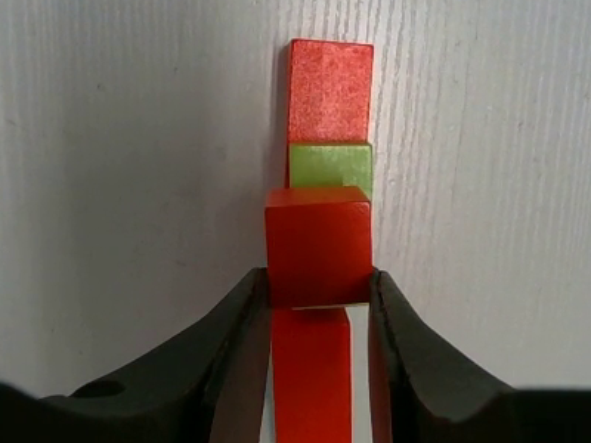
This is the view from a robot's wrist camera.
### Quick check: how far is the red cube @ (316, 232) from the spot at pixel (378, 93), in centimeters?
Roughly 8.2 cm in a straight line.

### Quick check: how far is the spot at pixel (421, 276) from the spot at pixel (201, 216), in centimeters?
Roughly 8.4 cm in a straight line.

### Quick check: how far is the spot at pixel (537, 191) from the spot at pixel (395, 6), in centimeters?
Roughly 8.6 cm in a straight line.

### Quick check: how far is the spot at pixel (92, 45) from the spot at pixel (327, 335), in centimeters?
Roughly 11.9 cm in a straight line.

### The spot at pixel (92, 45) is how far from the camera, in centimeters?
About 19.1 cm.

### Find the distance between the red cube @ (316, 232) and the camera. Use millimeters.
It's about 136 mm away.

